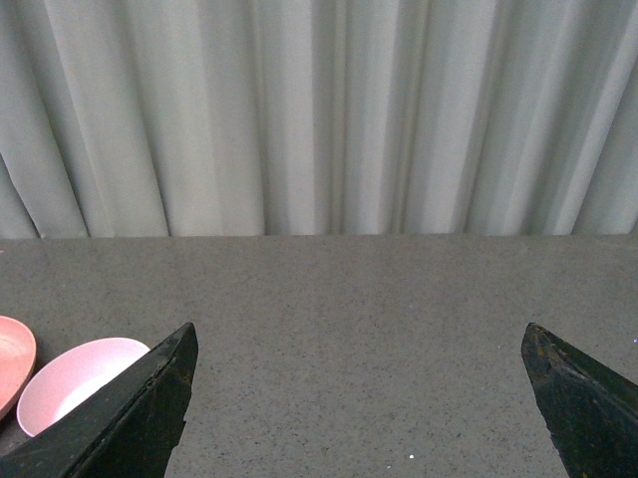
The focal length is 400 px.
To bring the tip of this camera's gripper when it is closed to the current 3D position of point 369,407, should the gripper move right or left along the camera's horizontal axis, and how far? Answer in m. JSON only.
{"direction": "right", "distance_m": 0.044}

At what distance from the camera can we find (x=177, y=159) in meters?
0.65

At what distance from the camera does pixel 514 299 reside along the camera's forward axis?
57.5cm

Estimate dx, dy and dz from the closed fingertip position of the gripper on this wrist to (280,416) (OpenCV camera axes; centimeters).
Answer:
(-4.7, 15.4, 30.3)

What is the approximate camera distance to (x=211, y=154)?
0.64 meters

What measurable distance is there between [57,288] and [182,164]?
266mm

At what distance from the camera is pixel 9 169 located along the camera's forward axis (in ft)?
2.04

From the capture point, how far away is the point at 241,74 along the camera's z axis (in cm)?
59.2

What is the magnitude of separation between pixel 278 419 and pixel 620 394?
14.74 inches

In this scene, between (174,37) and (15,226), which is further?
(15,226)

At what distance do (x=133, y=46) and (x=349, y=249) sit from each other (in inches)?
17.84

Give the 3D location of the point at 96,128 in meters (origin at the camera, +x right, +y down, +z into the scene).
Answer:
(-0.338, -0.174, 0.596)

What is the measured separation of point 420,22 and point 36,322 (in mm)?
698

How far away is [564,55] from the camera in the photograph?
1.956 ft

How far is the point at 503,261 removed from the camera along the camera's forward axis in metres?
0.66

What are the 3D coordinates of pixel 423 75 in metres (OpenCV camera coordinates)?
(0.170, -0.276, 0.646)

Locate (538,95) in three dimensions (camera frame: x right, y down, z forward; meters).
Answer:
(0.351, -0.238, 0.629)

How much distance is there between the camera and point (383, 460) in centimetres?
36.5

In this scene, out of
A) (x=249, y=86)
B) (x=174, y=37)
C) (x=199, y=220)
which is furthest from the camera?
(x=199, y=220)

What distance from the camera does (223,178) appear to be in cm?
66.3

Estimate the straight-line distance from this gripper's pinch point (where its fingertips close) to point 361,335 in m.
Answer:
0.42

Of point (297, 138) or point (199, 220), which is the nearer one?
point (297, 138)

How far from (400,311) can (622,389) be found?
0.48 metres

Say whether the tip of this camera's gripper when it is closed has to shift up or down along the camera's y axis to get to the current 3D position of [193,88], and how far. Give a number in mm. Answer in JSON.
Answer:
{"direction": "up", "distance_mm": 254}

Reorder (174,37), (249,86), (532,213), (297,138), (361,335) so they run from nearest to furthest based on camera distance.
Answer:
(361,335) < (174,37) < (249,86) < (297,138) < (532,213)

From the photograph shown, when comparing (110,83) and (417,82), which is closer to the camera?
(110,83)

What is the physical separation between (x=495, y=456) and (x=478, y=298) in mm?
248
